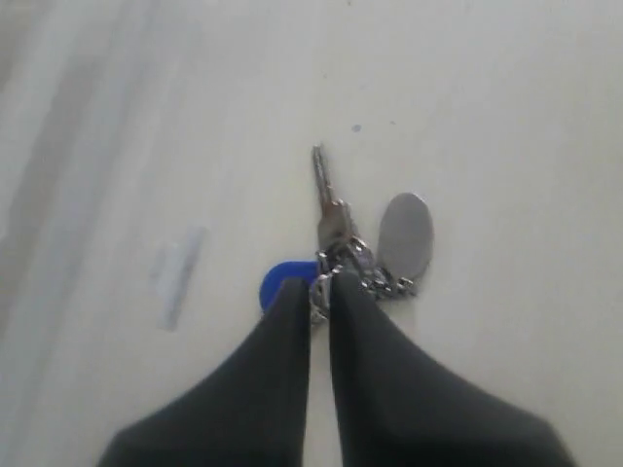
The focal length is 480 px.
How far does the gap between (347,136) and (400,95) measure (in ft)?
0.11

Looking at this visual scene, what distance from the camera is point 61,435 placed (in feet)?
0.84

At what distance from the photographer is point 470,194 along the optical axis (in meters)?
0.21

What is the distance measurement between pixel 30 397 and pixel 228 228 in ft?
0.49

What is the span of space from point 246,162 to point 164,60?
0.354 feet

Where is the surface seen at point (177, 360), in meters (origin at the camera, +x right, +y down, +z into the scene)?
(-0.066, 0.075, 0.243)

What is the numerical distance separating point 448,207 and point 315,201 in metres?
0.07

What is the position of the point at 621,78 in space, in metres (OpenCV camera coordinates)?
(0.127, -0.054, 0.197)

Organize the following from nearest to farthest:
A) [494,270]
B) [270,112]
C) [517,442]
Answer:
1. [517,442]
2. [494,270]
3. [270,112]

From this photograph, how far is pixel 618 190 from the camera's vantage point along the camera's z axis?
185mm

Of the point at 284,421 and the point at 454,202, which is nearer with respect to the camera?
the point at 284,421

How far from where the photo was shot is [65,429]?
0.26m

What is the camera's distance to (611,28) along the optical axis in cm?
20.5

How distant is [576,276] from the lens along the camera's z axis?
0.594 ft

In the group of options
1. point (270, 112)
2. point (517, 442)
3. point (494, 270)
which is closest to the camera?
point (517, 442)

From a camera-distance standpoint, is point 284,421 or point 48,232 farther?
point 48,232

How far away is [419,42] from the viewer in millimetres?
244

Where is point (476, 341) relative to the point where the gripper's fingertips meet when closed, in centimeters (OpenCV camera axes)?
(6.3, 1.8, 6.8)

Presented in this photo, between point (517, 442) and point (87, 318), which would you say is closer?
point (517, 442)

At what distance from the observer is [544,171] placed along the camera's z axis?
0.651 feet

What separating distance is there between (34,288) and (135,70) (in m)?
0.15

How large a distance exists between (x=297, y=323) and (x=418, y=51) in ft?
0.63

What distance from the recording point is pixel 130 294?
269 millimetres

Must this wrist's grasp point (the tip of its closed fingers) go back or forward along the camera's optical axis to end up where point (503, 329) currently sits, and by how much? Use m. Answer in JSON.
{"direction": "forward", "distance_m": 0.066}

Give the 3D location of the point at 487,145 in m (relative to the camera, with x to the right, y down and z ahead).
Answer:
(0.078, -0.029, 0.212)

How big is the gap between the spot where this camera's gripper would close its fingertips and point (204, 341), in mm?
136

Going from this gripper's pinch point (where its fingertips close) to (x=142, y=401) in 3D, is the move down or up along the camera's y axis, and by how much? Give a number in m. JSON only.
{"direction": "down", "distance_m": 0.063}
